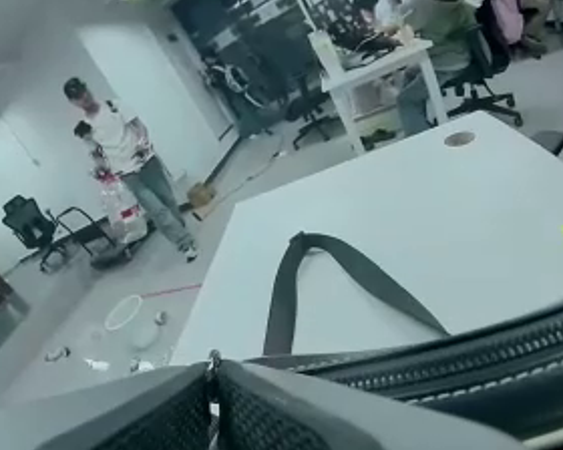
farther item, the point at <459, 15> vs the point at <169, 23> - the point at <169, 23>
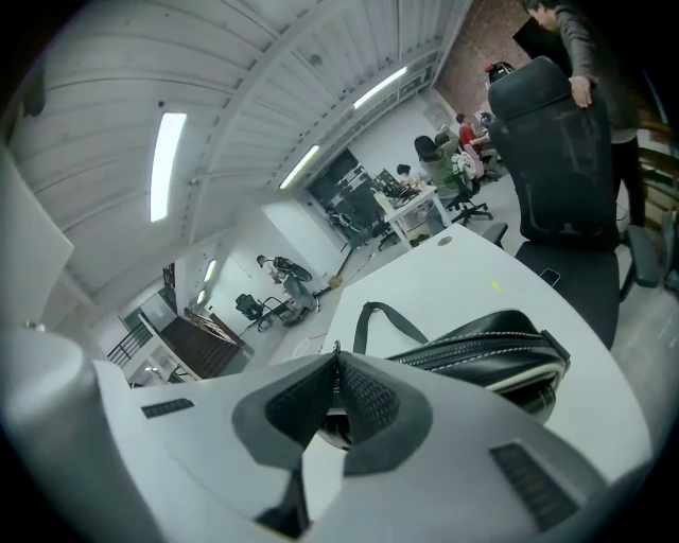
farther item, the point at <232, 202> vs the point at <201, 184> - the point at <232, 202>
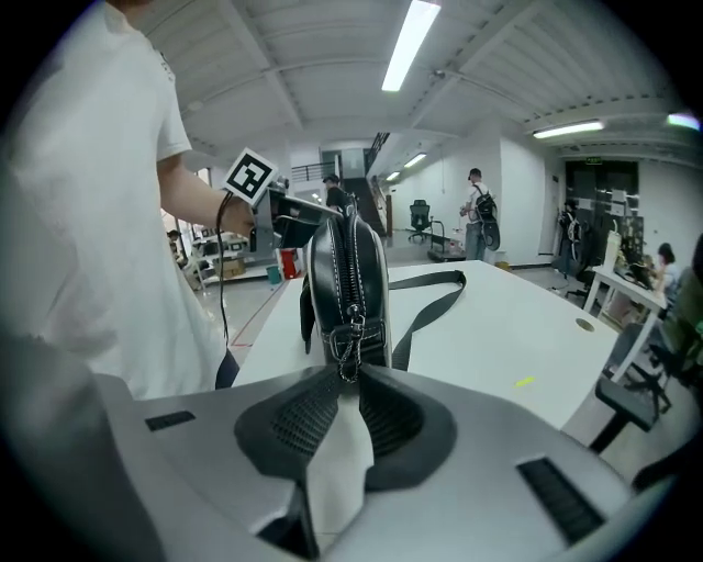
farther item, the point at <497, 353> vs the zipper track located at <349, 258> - the point at <497, 353>
